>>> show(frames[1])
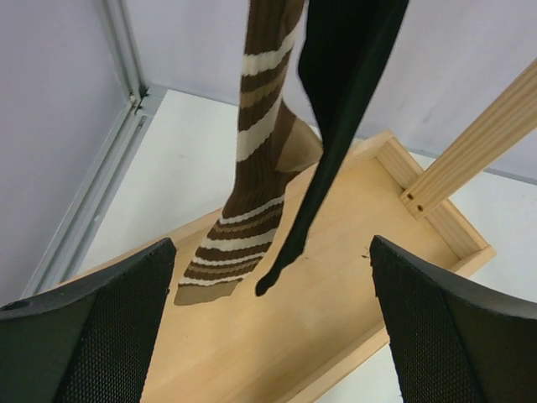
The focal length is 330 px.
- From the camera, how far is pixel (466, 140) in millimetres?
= 380
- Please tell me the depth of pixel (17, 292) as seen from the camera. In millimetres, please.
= 408
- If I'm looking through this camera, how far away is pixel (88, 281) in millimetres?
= 95
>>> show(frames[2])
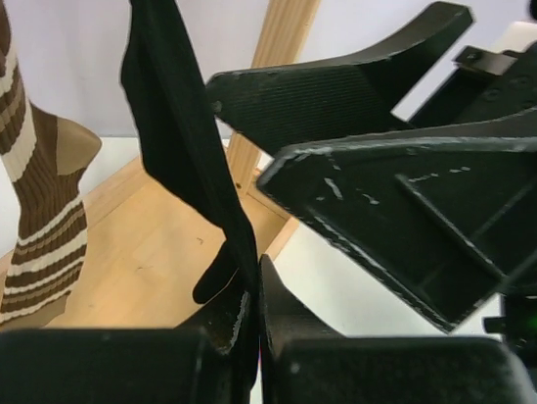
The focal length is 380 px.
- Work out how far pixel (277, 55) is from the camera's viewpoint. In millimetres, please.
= 422
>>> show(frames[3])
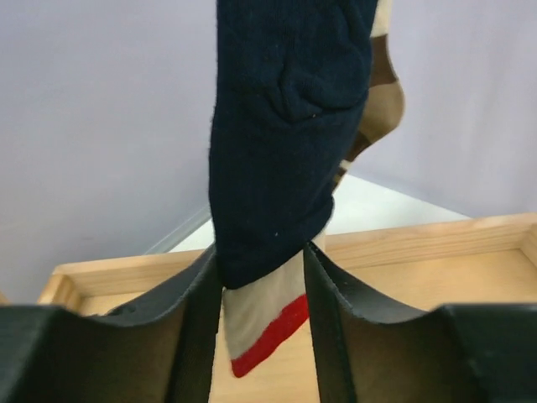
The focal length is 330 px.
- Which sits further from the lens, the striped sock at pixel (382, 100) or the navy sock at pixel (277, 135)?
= striped sock
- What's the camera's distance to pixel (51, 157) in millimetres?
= 352
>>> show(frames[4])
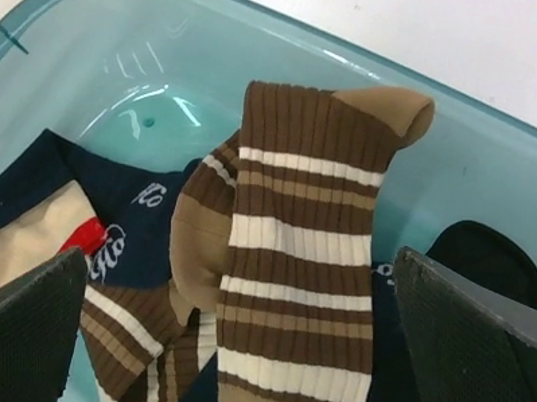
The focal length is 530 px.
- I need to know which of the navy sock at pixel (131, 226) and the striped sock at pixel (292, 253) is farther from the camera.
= navy sock
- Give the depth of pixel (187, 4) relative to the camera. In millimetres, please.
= 273
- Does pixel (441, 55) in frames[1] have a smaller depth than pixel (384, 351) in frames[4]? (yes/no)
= No.
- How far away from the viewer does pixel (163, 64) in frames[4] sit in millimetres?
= 328
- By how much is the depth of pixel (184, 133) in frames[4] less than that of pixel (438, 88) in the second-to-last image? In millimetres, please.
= 83
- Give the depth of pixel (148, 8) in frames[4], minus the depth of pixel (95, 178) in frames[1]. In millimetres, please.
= -211
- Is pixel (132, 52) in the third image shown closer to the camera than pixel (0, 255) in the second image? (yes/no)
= Yes.
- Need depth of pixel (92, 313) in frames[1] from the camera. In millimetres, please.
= 83
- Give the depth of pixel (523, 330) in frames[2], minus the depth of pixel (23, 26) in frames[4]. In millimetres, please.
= -67
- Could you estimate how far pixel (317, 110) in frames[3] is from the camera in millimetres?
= 102
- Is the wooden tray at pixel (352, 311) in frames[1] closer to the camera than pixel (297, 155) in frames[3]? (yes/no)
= No.
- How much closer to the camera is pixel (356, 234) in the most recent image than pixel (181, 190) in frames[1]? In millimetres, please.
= 226
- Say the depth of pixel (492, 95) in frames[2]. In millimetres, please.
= 152
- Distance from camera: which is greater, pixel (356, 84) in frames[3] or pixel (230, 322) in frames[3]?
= pixel (230, 322) in frames[3]
